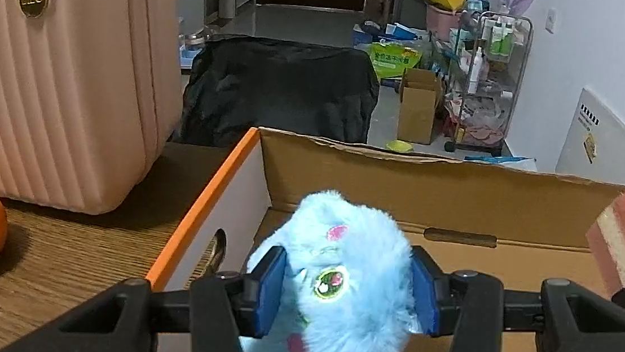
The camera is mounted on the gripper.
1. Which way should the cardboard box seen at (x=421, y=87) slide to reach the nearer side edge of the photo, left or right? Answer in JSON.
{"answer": "right"}
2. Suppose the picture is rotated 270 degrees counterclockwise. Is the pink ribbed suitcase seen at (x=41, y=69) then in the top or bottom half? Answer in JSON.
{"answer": "top"}
